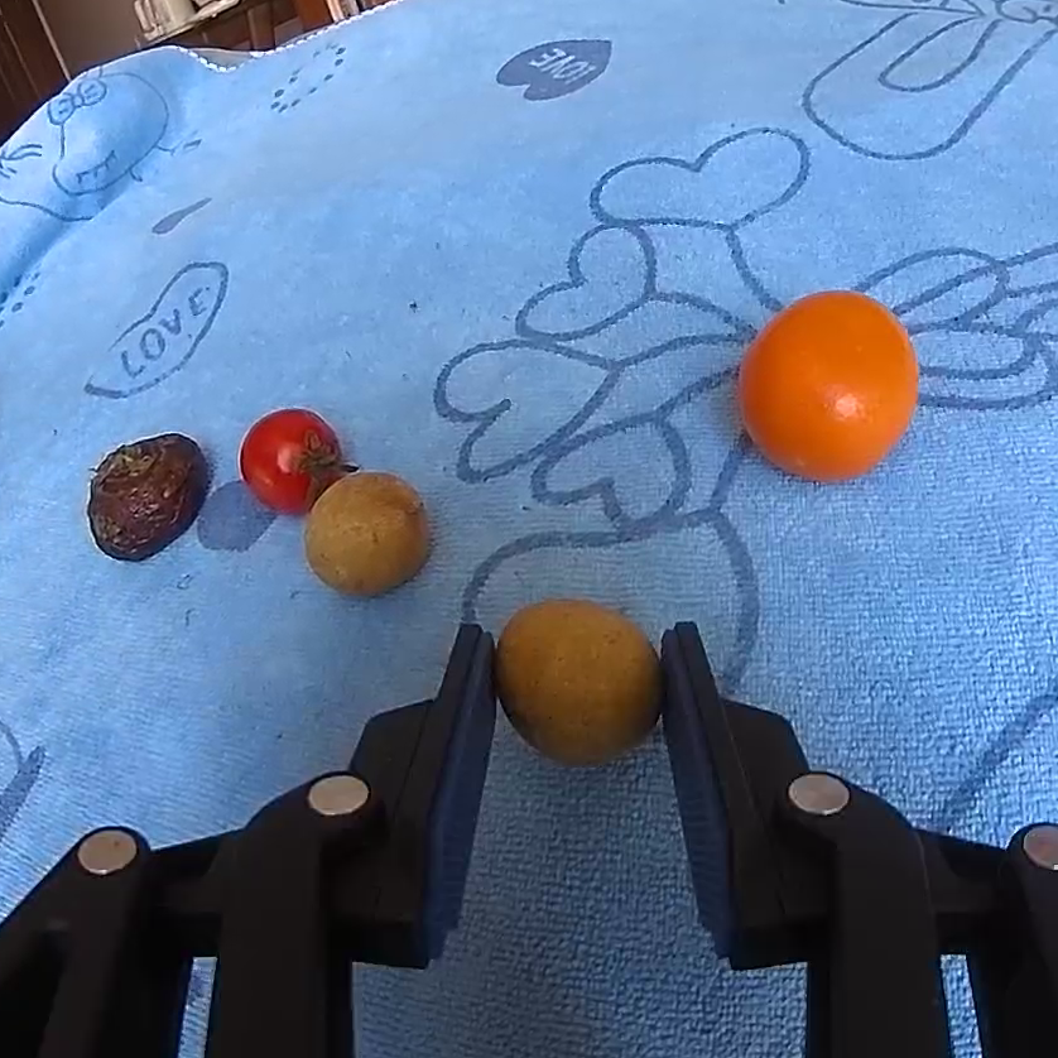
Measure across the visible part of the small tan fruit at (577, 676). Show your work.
Actual size ~ 2.6 cm
Edges: (577, 600), (577, 764)
Size in pixels = 764 - 600 = 164 px
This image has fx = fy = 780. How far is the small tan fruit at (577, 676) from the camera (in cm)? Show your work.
Depth = focal length * actual size / size in pixels = 780 * 2.6 / 164 = 12.4 cm
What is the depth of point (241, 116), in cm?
46.6
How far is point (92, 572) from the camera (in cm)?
19.9
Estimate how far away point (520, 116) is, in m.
0.328
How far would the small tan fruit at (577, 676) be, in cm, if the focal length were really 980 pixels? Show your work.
Depth = focal length * actual size / size in pixels = 980 * 2.6 / 164 = 15.5 cm
